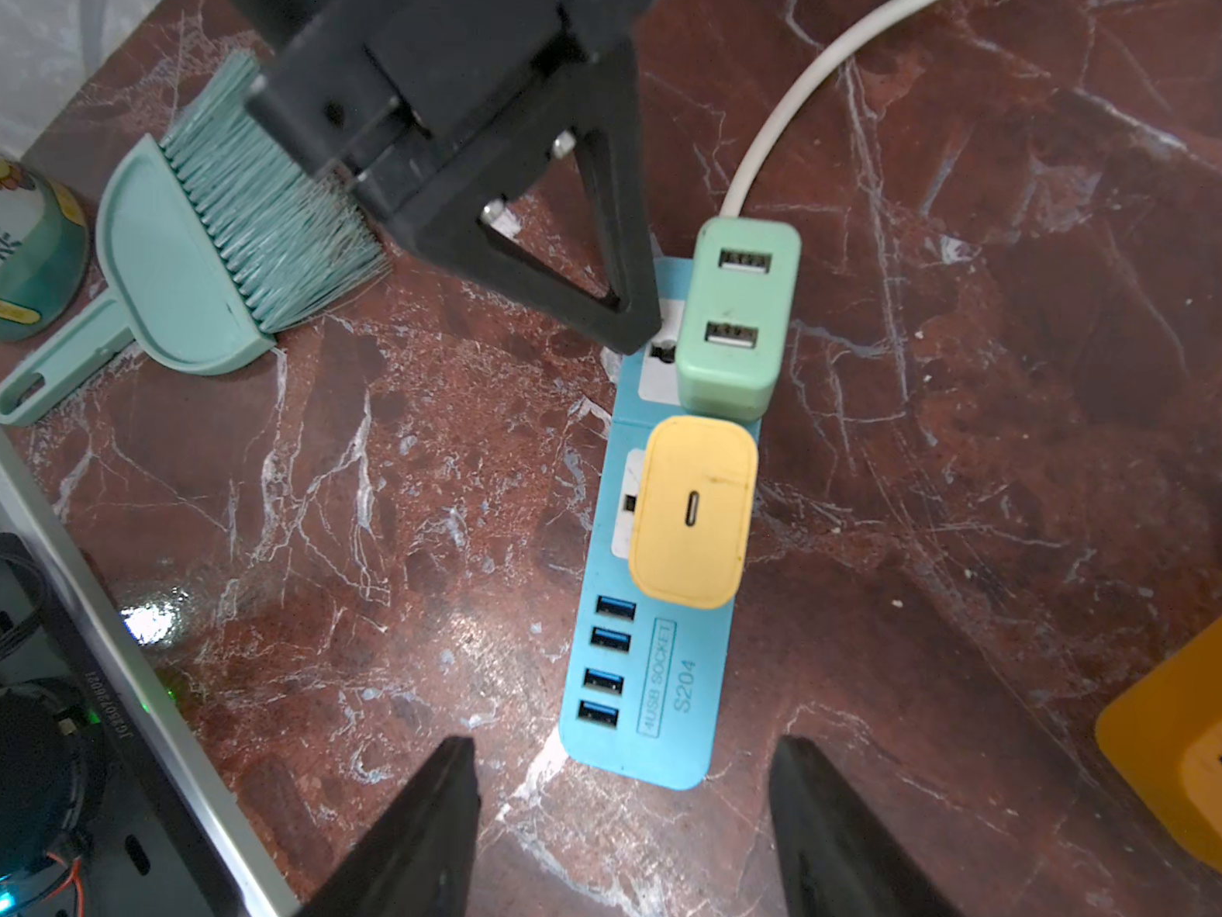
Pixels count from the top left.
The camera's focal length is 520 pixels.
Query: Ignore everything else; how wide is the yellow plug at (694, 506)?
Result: About 2.8 cm across.
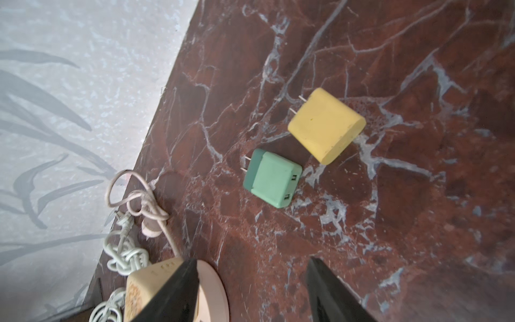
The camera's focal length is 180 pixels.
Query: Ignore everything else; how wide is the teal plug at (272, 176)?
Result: About 4.9 cm across.
